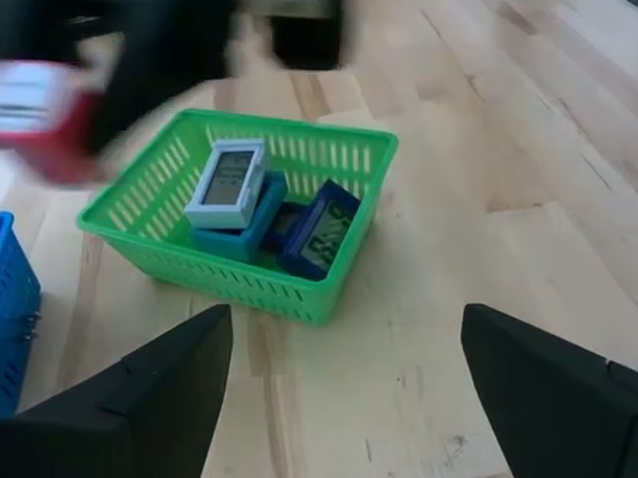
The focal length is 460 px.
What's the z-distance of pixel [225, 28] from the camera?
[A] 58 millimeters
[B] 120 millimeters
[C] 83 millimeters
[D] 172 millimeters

D

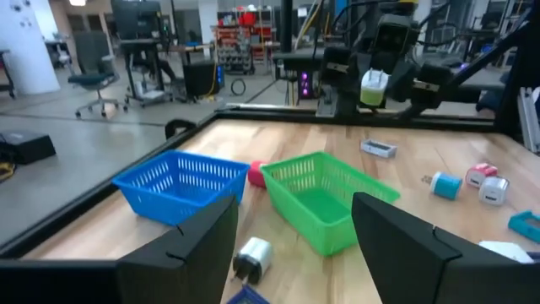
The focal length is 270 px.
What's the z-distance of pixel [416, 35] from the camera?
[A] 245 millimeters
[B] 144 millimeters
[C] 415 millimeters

C

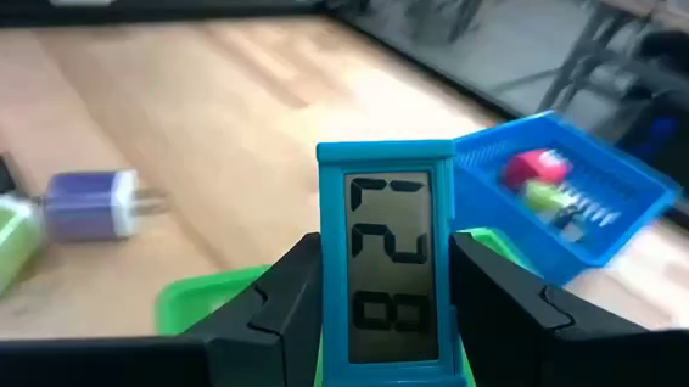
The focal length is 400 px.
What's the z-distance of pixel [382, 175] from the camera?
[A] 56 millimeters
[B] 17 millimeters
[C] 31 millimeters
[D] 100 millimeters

D

